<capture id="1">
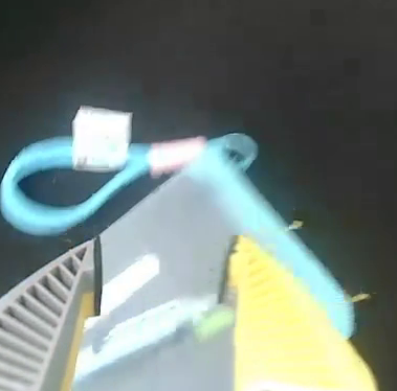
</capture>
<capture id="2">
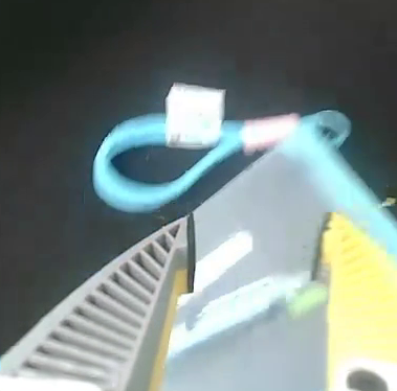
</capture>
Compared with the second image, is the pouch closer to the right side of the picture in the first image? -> No.
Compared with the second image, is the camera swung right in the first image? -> Yes.
